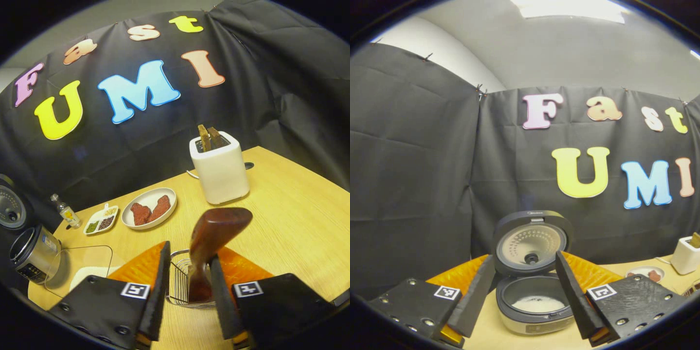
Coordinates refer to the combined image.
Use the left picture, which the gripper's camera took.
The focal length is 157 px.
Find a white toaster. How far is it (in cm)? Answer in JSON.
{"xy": [220, 168], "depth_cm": 34.1}
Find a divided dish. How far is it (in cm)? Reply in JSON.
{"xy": [101, 221], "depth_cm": 51.7}
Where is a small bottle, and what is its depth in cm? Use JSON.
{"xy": [67, 214], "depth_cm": 51.9}
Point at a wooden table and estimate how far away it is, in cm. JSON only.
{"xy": [312, 227], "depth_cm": 21.2}
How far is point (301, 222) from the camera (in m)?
0.24
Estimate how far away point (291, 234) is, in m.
0.23
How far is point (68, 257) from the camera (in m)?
0.37
